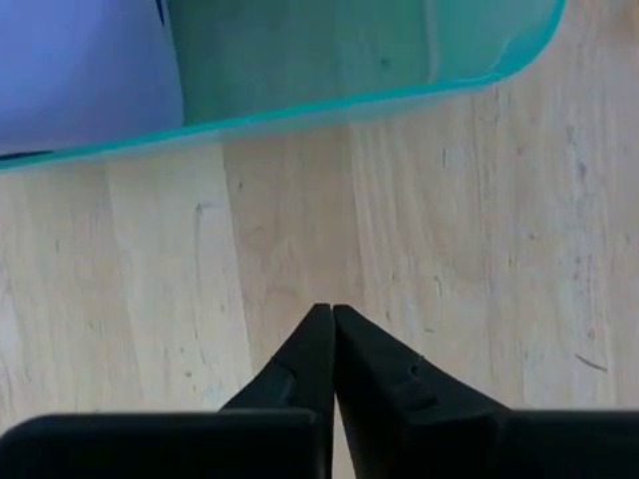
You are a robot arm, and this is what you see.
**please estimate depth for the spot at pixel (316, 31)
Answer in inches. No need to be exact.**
6in.

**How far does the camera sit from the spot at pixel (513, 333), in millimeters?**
169mm or so.

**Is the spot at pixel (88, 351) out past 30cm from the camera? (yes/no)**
no

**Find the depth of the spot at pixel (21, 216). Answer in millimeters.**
About 163mm.

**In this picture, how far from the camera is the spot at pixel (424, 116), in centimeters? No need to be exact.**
The spot at pixel (424, 116) sits about 16cm away.

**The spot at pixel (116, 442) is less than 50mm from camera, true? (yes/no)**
yes

